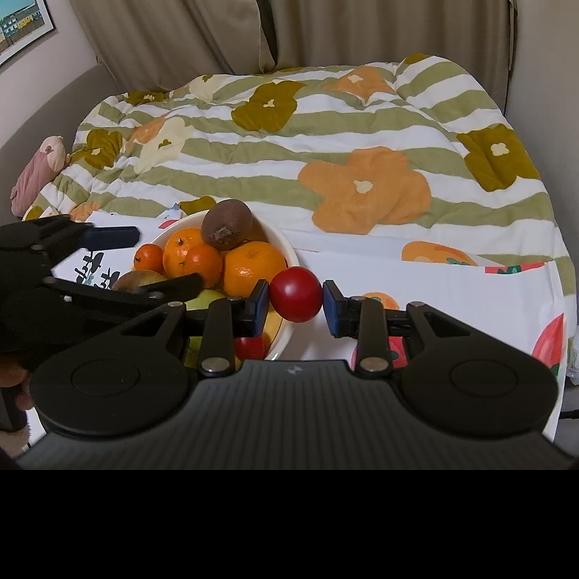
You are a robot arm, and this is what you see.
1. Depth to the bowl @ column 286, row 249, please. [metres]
0.233 m
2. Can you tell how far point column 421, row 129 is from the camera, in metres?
0.564 m
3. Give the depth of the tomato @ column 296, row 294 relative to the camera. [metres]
0.130 m
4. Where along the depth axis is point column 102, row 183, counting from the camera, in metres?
0.836 m
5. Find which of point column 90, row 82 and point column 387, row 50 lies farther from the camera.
point column 90, row 82
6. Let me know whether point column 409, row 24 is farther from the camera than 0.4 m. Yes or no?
yes
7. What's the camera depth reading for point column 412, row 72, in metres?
0.754 m
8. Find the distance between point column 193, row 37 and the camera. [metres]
0.988 m
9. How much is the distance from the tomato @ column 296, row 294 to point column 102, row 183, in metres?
1.031 m
